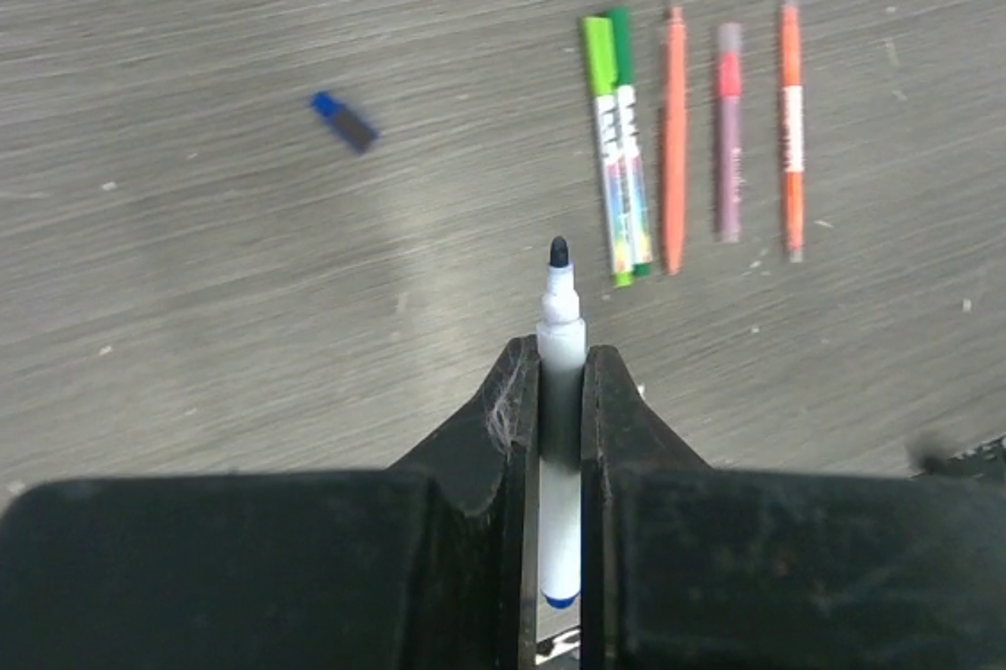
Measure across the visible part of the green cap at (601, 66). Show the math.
Physical span ≈ 4.0 cm
Endpoints: (596, 16), (604, 96)
Span in pixels = sqrt((604 - 596)^2 + (96 - 16)^2) = 80 px
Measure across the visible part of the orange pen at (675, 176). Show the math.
Physical span ≈ 14.2 cm
Endpoints: (675, 6), (675, 272)
Span in pixels = 272 - 6 = 266 px
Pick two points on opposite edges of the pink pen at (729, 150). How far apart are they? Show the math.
Physical span ≈ 11.9 cm
Endpoints: (729, 24), (729, 242)
Span in pixels = 242 - 24 = 218 px
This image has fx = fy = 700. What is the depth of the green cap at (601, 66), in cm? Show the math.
Depth = focal length * physical span / span in pixels = 700 * 4.0 / 80 = 35.0 cm
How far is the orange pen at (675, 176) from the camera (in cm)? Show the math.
Depth = focal length * physical span / span in pixels = 700 * 14.2 / 266 = 37.4 cm
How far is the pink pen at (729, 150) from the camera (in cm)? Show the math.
Depth = focal length * physical span / span in pixels = 700 * 11.9 / 218 = 38.2 cm
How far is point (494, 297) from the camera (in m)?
0.359
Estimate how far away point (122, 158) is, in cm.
30.6
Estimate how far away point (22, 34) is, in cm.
29.2
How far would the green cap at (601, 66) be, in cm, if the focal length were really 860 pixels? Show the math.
Depth = focal length * physical span / span in pixels = 860 * 4.0 / 80 = 43.0 cm
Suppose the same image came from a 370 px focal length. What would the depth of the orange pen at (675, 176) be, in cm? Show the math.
Depth = focal length * physical span / span in pixels = 370 * 14.2 / 266 = 19.8 cm
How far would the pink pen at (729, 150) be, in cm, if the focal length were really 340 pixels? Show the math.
Depth = focal length * physical span / span in pixels = 340 * 11.9 / 218 = 18.6 cm
